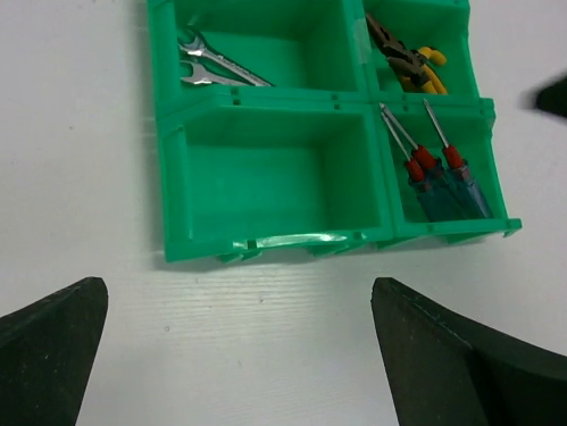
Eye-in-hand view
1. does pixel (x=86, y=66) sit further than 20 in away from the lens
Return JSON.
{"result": false}
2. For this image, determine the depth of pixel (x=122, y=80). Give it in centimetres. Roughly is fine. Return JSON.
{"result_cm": 40}
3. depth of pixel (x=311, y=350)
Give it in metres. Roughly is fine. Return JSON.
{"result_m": 0.40}
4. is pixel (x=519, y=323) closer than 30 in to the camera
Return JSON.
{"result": true}
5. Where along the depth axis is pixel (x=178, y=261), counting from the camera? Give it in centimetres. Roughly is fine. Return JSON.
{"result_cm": 37}
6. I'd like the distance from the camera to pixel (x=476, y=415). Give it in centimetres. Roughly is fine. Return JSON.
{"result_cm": 8}
